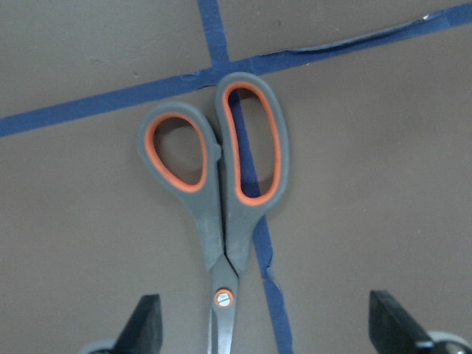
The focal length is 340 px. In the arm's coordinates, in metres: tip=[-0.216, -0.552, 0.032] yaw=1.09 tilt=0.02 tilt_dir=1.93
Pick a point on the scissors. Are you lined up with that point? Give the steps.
Scissors: pixel (225, 231)
Going straight down, the gripper lands at: (258, 273)
Error right in the image ~ -0.018 m
Error up in the image ~ 0.026 m
Image right, in the arm's axes = (cos(yaw), sin(yaw)) = (cos(1.09), sin(1.09)) = (0.462, 0.887)
Image up, in the arm's axes = (-sin(yaw), cos(yaw)) = (-0.887, 0.462)
Move = error right * image right + error up * image up = -0.018 * (0.462, 0.887) + 0.026 * (-0.887, 0.462) = (-0.031, -0.004) m
Goal = tip + move = (-0.216, -0.552) + (-0.031, -0.004) = (-0.247, -0.556) m
Length of the move = sqrt((-0.031)**2 + (-0.004)**2) = 0.031 m
Lined up (within 0.02 m)? 0.031 >= 0.02, so no
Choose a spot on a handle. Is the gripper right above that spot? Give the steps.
Handle: pixel (246, 210)
Going straight down, the gripper lands at: (258, 273)
Error right in the image ~ -0.006 m
Error up in the image ~ 0.038 m
Image right, in the arm's axes = (cos(yaw), sin(yaw)) = (cos(1.09), sin(1.09)) = (0.462, 0.887)
Image up, in the arm's axes = (-sin(yaw), cos(yaw)) = (-0.887, 0.462)
Move = error right * image right + error up * image up = -0.006 * (0.462, 0.887) + 0.038 * (-0.887, 0.462) = (-0.036, 0.012) m
Goal = tip + move = (-0.216, -0.552) + (-0.036, 0.012) = (-0.252, -0.540) m
Length of the move = sqrt((-0.036)**2 + 0.012**2) = 0.038 m
Lined up (within 0.02 m)? 0.038 >= 0.02, so no
